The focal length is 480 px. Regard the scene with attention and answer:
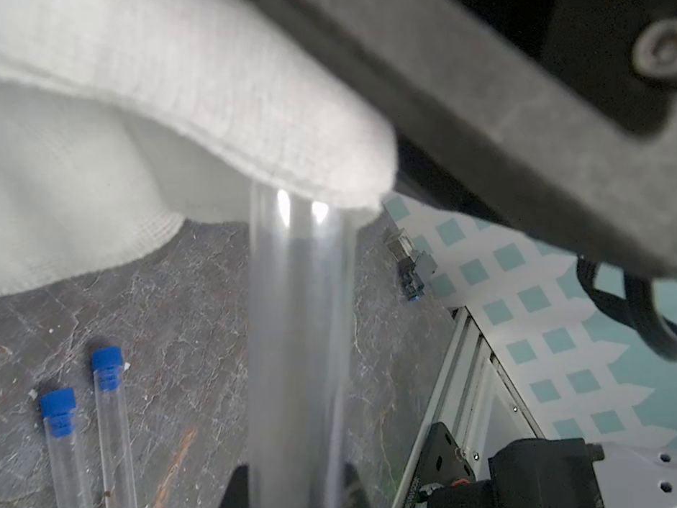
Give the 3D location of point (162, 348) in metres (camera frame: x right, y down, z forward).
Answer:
(-0.113, 0.055, 0.300)

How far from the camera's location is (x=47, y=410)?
0.228m

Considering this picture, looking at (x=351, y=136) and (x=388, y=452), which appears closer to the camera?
(x=351, y=136)

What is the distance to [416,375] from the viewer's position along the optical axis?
1.742ft

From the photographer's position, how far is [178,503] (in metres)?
0.273

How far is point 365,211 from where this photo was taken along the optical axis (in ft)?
0.203

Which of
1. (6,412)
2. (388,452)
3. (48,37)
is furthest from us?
(388,452)

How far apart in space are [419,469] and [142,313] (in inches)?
11.51

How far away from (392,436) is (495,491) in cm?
9.8

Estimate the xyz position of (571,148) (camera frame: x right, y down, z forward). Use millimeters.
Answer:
(25, -11, 55)

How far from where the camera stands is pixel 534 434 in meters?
0.702

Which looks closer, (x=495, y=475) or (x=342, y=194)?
(x=342, y=194)

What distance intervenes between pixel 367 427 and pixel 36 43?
425 millimetres

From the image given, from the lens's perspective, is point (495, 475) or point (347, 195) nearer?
point (347, 195)

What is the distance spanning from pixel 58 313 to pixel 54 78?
25.5 cm

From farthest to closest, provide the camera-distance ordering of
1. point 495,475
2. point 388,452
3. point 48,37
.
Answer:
point 388,452
point 495,475
point 48,37

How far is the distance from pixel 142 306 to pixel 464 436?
0.390 meters

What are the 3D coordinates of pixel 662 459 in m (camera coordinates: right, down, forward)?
(0.206, 0.123, 0.346)

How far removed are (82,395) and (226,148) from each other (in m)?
0.250

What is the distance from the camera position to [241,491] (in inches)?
3.38

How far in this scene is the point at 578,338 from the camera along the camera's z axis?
65.5 cm

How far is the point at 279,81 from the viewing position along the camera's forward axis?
5.1 centimetres

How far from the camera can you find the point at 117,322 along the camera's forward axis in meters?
0.282
